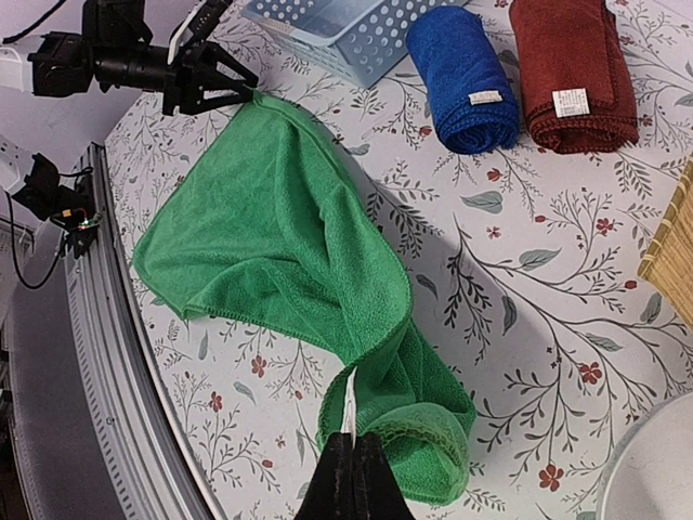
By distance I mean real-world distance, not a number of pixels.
From pixel (x=663, y=308), how far is pixel (x=600, y=28)? Reply in plain English.
A straight line from pixel (x=663, y=308) to pixel (x=600, y=28) would be 21.9 cm long.
Pixel (x=663, y=308) is how far from the camera? Reply in plain English.
The range from the camera to pixel (x=663, y=308) is 19.0 cm.
Which lies at the greater depth: pixel (x=600, y=28) or pixel (x=623, y=427)? Reply in plain English.
Given pixel (x=600, y=28) and pixel (x=623, y=427), the farther one from the lens is pixel (x=600, y=28).
pixel (x=537, y=194) vs pixel (x=48, y=144), which is further away
Reply in plain English.
Looking at pixel (x=537, y=194) and pixel (x=48, y=144), the one further back is pixel (x=48, y=144).
Is the distance from the camera to pixel (x=495, y=382) greater than the distance to pixel (x=132, y=51)? Answer yes or no.
no
